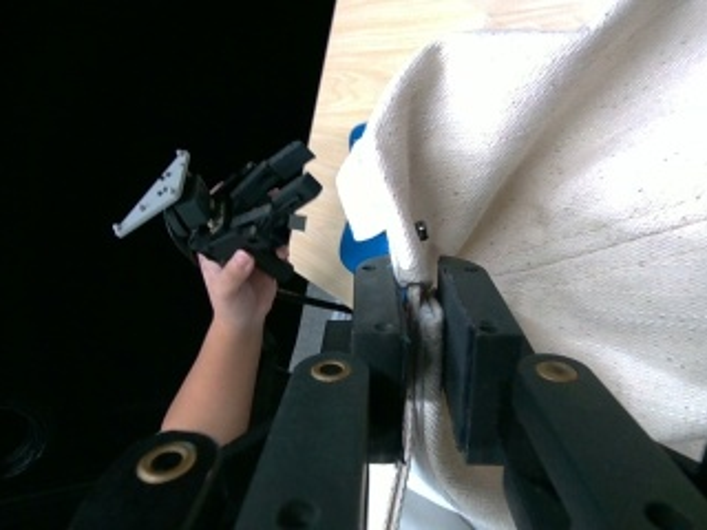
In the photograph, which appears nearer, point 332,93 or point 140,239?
point 332,93

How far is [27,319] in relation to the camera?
109.3 centimetres

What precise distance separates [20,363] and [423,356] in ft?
4.239

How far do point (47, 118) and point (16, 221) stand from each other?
0.740 feet

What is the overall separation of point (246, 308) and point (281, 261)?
67 millimetres

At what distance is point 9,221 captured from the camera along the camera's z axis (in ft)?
3.345

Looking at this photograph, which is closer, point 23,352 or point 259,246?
point 259,246

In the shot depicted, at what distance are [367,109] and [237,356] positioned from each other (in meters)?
0.315

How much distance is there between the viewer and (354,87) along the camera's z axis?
1.879 feet

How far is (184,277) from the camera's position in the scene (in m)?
1.272

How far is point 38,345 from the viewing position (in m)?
1.125

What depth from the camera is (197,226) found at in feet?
1.431

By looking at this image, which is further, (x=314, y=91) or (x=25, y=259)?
(x=314, y=91)

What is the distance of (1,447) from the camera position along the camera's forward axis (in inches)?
45.05

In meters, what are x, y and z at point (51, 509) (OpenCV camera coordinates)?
(-0.707, 0.573, 1.152)

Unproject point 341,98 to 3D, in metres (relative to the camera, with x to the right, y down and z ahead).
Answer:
(-0.015, -0.206, 0.593)

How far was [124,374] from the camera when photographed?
126.5 centimetres
